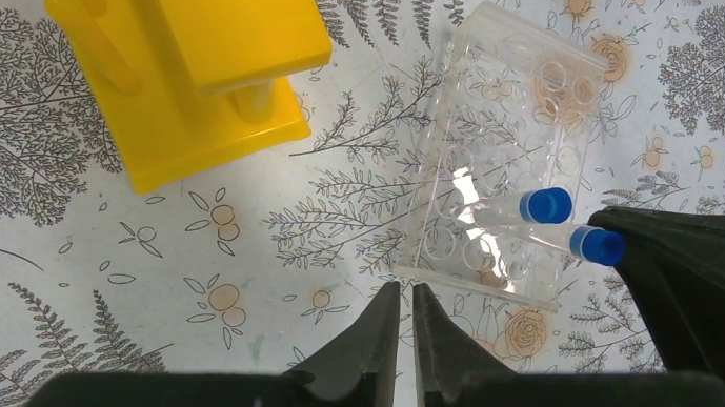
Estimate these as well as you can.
Operator: Which horizontal direction in the frame leads the blue cap seen at (x=546, y=204) to the floral table cover seen at (x=208, y=275)?
Robot: left
Operator: From what you can see, is the blue cap seen at (x=546, y=204) too wide to fit between fingers opened to 30 mm? (yes/no)
Robot: no
Operator: Starting at the floral table cover seen at (x=208, y=275) in the picture, would you move down or up to reach the blue cap seen at (x=546, y=204)?
Robot: up
